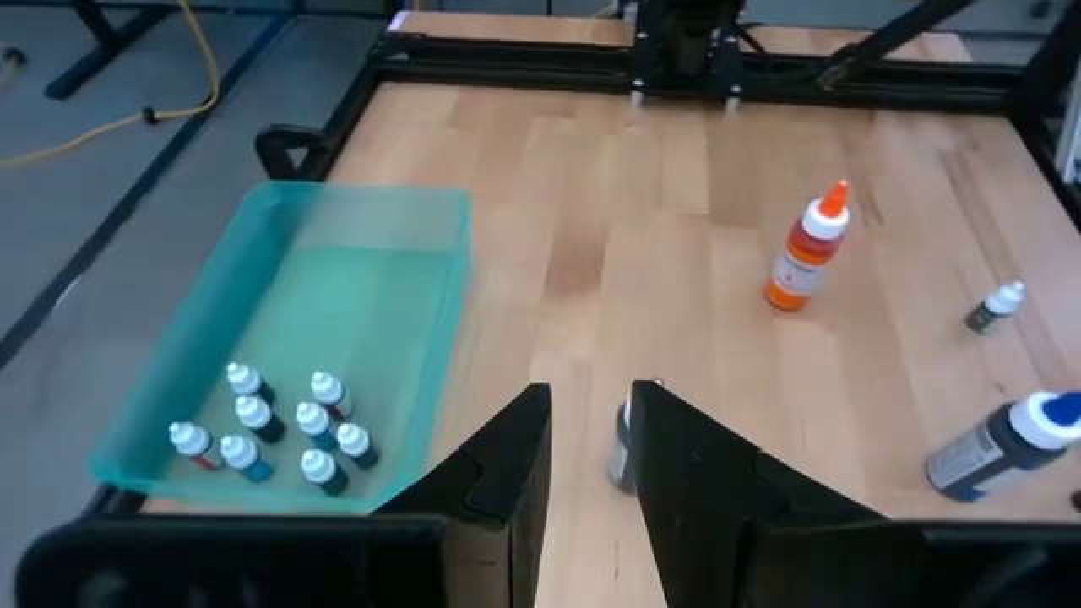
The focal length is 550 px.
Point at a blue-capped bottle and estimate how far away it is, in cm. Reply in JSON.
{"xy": [1026, 433], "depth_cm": 29.1}
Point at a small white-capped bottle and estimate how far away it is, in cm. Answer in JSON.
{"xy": [328, 389], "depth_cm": 36.9}
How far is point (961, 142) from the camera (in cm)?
57.0
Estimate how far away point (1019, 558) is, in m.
0.034
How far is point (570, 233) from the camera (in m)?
0.504
